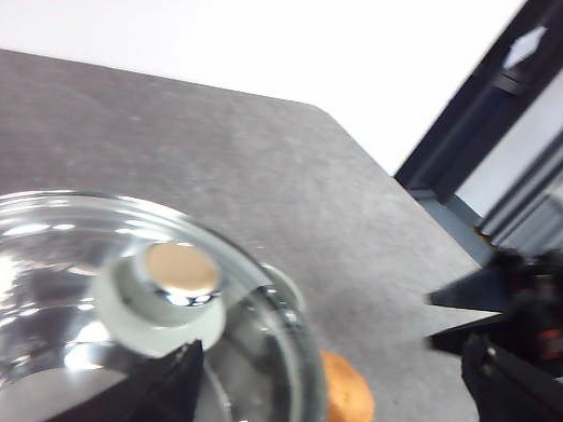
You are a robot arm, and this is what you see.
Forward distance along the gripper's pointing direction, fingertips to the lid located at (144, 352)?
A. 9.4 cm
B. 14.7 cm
A
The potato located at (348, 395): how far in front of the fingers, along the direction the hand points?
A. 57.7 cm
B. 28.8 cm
B
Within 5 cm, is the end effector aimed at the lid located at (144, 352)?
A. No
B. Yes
A
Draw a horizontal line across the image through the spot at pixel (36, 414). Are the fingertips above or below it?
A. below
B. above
B
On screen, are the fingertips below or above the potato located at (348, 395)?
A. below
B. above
B
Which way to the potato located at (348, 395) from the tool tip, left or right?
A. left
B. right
B
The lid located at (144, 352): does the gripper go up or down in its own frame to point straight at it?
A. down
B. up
A
